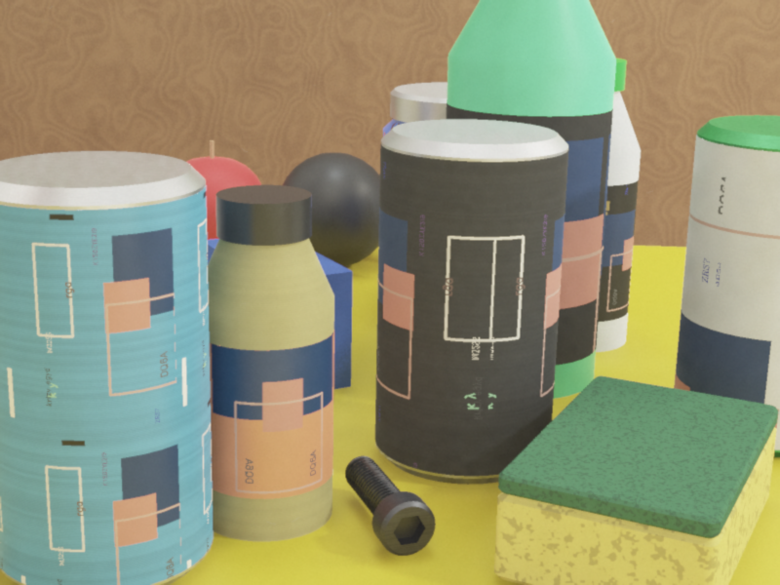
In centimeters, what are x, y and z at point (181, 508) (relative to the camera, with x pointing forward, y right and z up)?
(36.4, -6.1, -6.3)

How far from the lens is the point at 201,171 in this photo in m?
0.720

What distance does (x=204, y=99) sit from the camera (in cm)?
103.9

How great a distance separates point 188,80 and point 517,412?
670 millimetres

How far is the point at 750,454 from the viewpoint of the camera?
15.26 inches

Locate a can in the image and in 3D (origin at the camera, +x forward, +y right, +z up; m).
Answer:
[467,293], at (0.421, 0.026, 0.000)

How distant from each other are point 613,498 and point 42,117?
0.807 meters

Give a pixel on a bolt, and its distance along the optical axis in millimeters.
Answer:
(391, 508), 387 millimeters

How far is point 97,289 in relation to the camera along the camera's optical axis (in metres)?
0.332

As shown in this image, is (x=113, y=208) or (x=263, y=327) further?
(x=263, y=327)

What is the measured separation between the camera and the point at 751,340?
0.460 meters

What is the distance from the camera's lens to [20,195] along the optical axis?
328 mm

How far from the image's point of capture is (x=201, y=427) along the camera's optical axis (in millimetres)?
368

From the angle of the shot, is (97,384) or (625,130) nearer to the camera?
(97,384)

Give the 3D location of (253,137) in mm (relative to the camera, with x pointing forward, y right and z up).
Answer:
(1046, -115, 130)

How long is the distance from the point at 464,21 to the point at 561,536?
0.710 m

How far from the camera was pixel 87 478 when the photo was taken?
1.136ft

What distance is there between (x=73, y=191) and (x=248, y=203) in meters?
0.064

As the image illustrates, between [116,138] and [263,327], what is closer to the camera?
[263,327]
